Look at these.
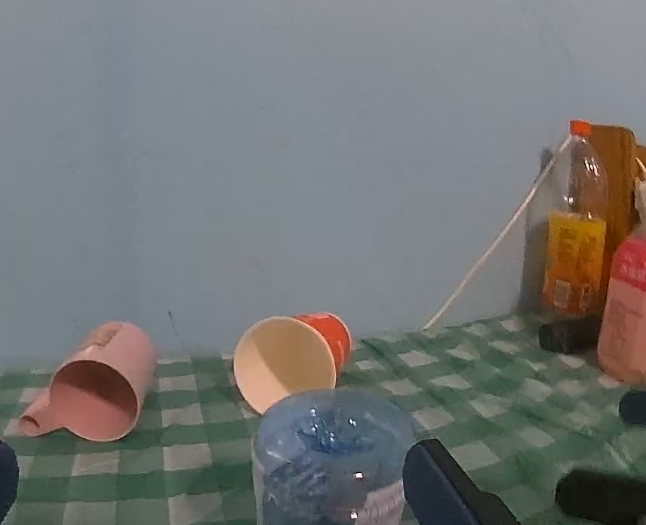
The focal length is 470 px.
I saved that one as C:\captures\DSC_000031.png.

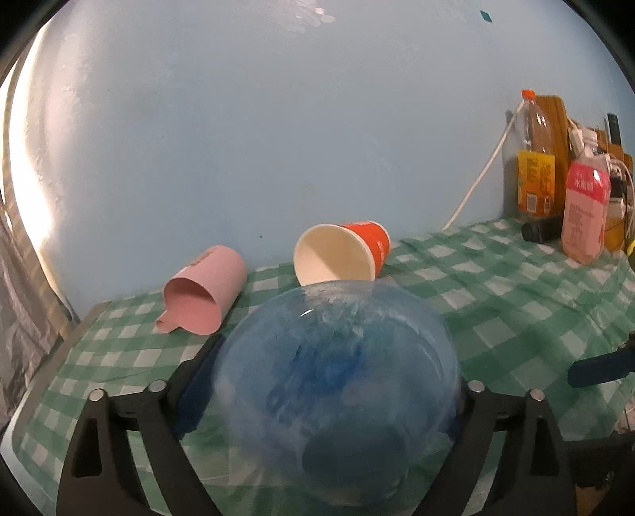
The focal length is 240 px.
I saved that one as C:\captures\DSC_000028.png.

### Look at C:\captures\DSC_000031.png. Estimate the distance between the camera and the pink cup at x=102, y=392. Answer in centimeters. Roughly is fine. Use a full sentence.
The pink cup at x=102, y=392 is at a depth of 35cm.

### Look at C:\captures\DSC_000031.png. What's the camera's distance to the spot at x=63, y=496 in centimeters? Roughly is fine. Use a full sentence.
The spot at x=63, y=496 is at a depth of 24cm.

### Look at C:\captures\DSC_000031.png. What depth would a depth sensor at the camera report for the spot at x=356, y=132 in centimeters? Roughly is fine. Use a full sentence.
The spot at x=356, y=132 lies at roughly 49cm from the camera.

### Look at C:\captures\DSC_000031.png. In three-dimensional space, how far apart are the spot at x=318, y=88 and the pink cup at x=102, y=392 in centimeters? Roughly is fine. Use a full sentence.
In the real scene, the spot at x=318, y=88 and the pink cup at x=102, y=392 are separated by 37cm, point to point.

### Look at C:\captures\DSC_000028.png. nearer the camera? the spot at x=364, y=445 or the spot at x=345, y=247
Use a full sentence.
In the comparison between the spot at x=364, y=445 and the spot at x=345, y=247, the closer to the camera is the spot at x=364, y=445.

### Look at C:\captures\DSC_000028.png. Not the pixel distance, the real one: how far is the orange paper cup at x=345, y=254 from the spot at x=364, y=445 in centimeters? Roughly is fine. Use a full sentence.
The 3D distance between the orange paper cup at x=345, y=254 and the spot at x=364, y=445 comes to 20cm.

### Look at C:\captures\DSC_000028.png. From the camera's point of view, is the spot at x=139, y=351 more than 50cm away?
no

